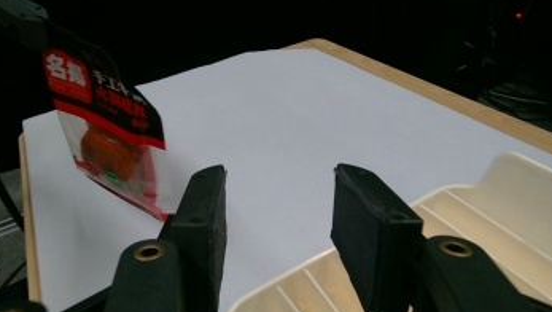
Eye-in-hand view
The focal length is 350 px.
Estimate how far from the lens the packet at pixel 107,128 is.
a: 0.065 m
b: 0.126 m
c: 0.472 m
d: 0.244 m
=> d
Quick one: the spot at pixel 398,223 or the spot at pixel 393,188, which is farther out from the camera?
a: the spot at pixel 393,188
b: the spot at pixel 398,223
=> a
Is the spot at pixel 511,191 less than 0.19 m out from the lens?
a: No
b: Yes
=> a
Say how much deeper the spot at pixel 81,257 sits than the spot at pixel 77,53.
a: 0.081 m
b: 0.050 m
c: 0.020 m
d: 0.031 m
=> a
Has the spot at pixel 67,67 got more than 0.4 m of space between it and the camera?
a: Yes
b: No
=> b
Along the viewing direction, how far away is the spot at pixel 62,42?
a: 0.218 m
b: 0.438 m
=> a
